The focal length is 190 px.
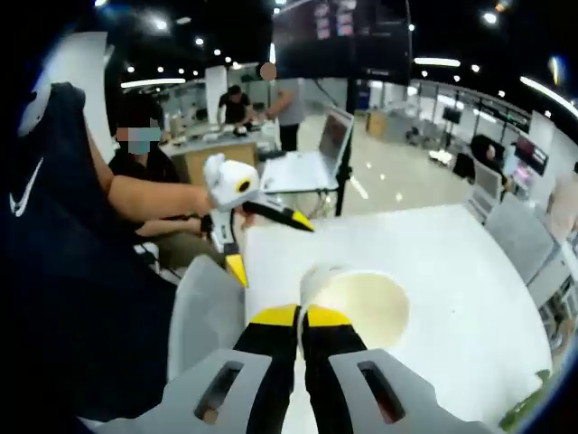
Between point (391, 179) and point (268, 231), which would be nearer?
point (268, 231)

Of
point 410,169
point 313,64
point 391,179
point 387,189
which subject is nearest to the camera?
point 313,64

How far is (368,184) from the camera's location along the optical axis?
269.3 centimetres

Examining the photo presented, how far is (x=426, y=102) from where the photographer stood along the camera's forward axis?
362.7cm

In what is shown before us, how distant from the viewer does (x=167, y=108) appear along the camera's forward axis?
4871 mm

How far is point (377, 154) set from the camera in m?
3.743

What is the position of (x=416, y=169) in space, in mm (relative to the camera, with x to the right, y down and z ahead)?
(2404, -1022, 3248)

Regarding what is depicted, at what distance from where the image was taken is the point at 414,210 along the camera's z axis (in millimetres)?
793

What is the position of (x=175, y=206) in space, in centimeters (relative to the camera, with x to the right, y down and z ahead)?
(-24.4, -2.7, 32.6)

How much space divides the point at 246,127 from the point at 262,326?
2113mm

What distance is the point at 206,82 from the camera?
4539mm

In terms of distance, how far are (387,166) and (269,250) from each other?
11.064 feet

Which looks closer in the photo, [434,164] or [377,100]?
[434,164]

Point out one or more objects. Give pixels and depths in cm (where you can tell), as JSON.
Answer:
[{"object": "held cup", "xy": [366, 307]}, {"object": "laptop", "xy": [311, 168], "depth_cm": 74.7}, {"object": "table", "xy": [452, 262], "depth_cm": 54.3}, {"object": "grey chair", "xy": [518, 235]}, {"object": "dark shirt", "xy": [63, 271]}]

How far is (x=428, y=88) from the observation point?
11.046ft

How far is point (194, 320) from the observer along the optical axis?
31.8cm

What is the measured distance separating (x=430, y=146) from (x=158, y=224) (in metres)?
5.949

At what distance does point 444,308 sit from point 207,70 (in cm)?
723.2
